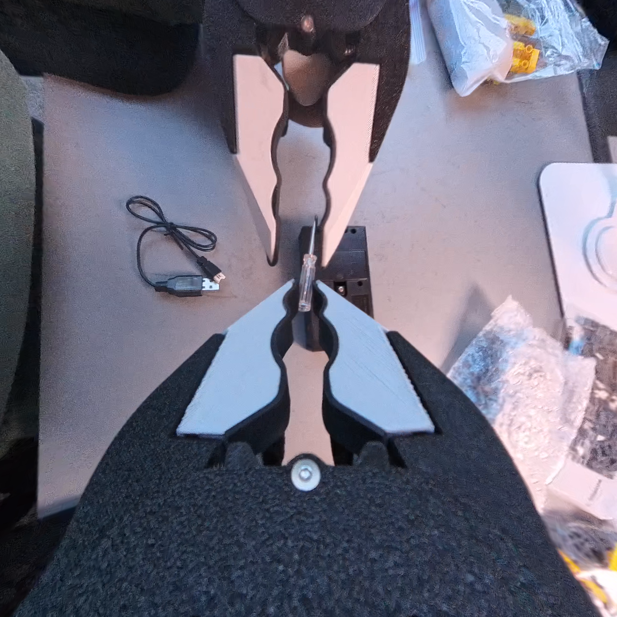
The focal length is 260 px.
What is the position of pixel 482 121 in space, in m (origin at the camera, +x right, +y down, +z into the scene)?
(0.197, -0.212, 0.294)

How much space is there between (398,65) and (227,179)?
6.24 inches

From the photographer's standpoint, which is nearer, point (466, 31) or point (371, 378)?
point (371, 378)

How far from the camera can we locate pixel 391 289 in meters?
0.251

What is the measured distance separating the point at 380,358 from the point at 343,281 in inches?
5.06

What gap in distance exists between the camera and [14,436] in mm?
178

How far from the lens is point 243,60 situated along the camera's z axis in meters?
0.123

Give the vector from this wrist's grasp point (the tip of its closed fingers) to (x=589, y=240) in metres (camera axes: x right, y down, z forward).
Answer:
(0.321, -0.063, 0.143)

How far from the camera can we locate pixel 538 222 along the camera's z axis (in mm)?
294

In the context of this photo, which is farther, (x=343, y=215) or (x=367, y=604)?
(x=343, y=215)

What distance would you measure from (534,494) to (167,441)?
11.78 inches

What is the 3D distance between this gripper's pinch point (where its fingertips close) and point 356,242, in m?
0.085

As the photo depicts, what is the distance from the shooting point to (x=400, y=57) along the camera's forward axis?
12.2 centimetres

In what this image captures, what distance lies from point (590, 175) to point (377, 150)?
35.8 cm

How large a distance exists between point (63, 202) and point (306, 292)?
215 mm

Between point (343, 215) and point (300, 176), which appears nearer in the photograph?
point (343, 215)

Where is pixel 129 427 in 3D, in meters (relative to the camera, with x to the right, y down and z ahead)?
(-0.045, 0.030, 0.064)

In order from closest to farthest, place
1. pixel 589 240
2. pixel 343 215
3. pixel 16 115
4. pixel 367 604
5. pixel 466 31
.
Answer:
pixel 367 604 → pixel 343 215 → pixel 16 115 → pixel 466 31 → pixel 589 240

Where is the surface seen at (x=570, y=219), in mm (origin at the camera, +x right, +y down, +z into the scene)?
(303, -103, 299)

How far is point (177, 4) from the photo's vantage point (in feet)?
0.627

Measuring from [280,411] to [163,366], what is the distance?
6.86 inches

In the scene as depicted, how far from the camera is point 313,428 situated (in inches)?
8.80

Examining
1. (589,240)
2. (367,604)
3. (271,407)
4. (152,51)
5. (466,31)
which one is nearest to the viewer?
(367,604)

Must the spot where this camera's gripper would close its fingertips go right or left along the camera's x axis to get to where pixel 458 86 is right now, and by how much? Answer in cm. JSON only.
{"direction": "right", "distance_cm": 16.0}

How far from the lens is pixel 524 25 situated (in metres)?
0.280

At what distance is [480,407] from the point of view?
9.00 inches

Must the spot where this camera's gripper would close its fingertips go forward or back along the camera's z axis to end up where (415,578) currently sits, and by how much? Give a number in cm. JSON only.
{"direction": "back", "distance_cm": 11.3}
